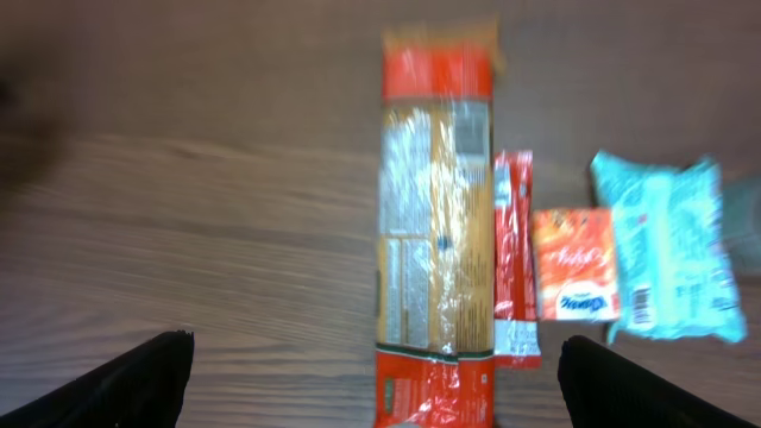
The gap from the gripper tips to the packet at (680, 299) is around 0.256 metres.
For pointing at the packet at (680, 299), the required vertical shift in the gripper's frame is down.
